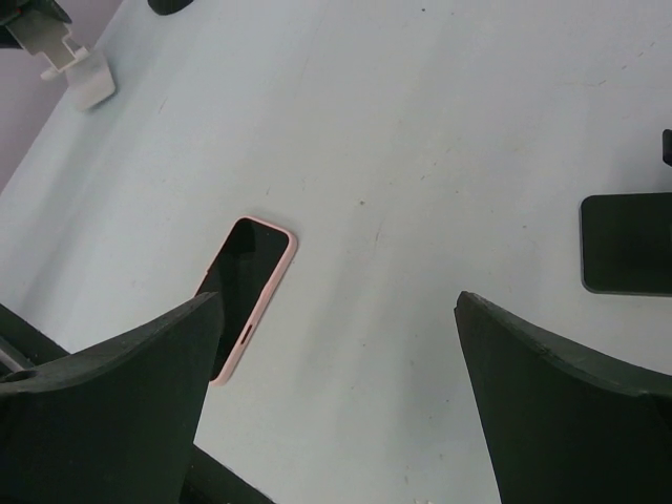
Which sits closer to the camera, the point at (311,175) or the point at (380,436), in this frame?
the point at (380,436)
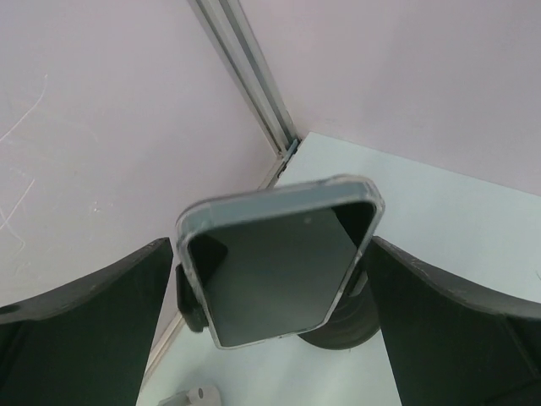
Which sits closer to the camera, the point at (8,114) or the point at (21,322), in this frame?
the point at (21,322)
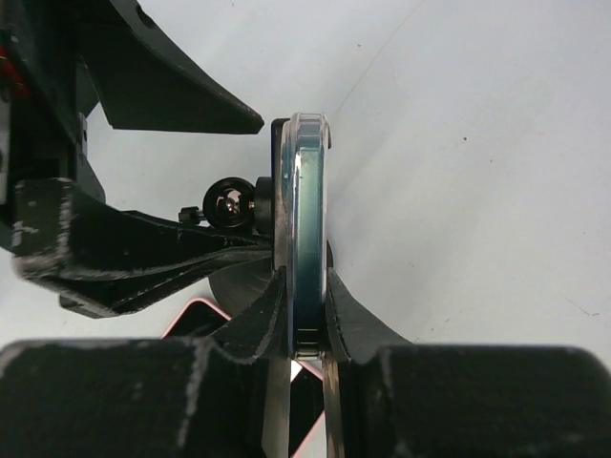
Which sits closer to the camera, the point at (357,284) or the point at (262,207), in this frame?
the point at (262,207)
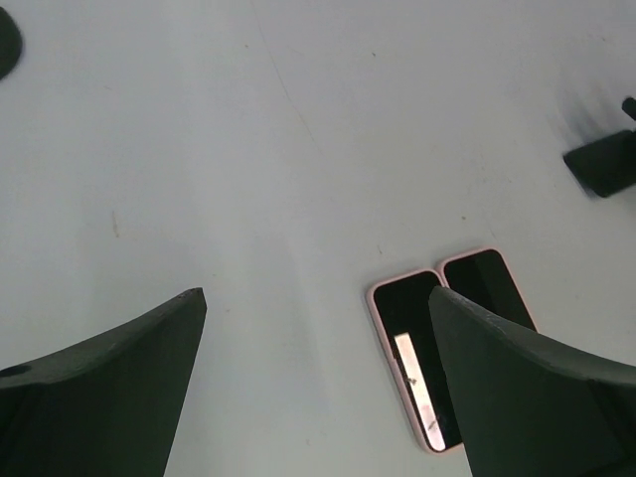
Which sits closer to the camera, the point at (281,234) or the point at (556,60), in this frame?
the point at (281,234)
